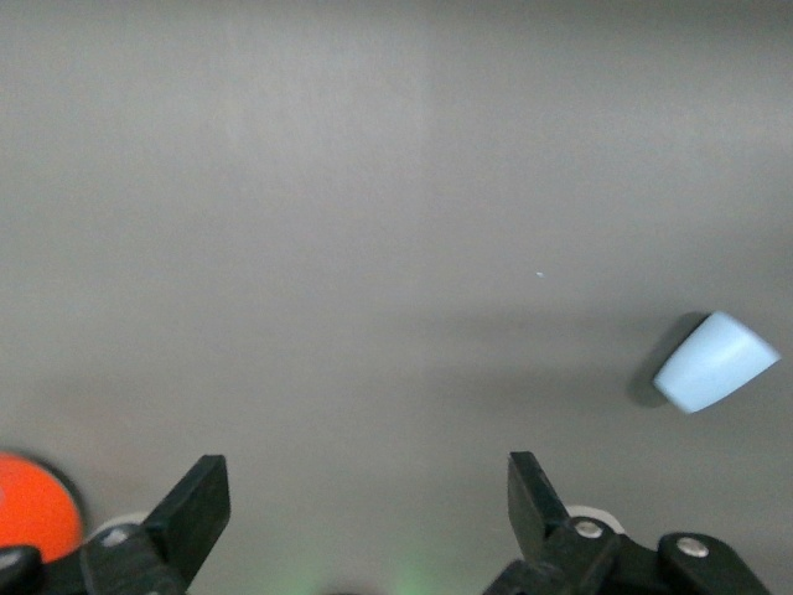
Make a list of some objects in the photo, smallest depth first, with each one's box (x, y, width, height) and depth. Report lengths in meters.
1. light blue plastic cup: [653, 311, 128, 102], 0.496 m
2. orange round object: [0, 452, 83, 111], 0.592 m

